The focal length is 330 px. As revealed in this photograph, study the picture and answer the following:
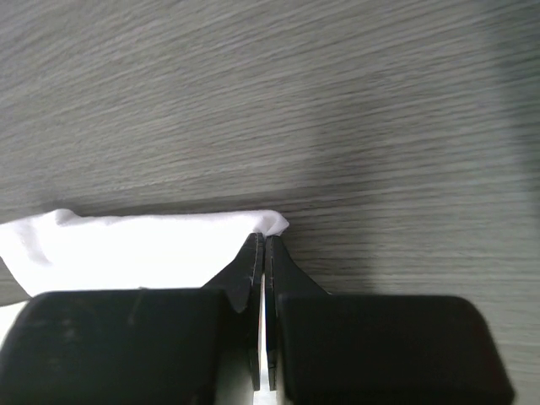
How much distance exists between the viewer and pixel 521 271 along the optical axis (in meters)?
0.126

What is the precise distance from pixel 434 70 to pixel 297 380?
5.02 inches

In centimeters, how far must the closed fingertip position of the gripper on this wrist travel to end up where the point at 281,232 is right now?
1.4

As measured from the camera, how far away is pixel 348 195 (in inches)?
5.74

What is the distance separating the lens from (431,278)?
0.458ft

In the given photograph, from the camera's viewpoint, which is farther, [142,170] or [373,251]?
[142,170]

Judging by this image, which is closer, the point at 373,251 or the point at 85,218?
the point at 373,251

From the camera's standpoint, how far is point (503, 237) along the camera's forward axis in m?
0.126

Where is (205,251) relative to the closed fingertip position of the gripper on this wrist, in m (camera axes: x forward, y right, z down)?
(0.029, -0.033, 0.008)

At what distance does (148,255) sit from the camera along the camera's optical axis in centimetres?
19.3

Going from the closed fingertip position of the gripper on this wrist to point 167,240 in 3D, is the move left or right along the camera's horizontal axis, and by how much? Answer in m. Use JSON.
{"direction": "left", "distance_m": 0.055}

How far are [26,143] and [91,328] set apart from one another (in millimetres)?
244

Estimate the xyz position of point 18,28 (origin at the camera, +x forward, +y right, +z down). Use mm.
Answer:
(198, -153, -105)

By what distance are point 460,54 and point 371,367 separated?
126 millimetres

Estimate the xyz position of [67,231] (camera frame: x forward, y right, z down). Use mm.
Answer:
(206, -128, 19)

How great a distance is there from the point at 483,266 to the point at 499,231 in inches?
0.60

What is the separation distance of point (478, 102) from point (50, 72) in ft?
0.745

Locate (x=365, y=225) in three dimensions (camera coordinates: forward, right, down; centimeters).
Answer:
(14.6, 4.2, 1.0)

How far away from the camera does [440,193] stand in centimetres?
13.1

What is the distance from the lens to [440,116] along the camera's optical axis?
0.125 meters

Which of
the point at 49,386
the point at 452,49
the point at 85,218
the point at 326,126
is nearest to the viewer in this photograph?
the point at 49,386

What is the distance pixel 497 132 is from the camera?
120 millimetres

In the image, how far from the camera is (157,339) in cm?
3.2

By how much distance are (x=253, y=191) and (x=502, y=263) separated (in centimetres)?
10.9

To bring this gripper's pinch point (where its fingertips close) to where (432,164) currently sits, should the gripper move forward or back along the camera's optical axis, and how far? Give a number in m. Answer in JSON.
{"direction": "back", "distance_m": 0.019}

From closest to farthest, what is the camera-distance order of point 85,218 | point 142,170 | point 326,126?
1. point 326,126
2. point 142,170
3. point 85,218

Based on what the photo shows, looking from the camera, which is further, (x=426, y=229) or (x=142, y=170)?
(x=142, y=170)
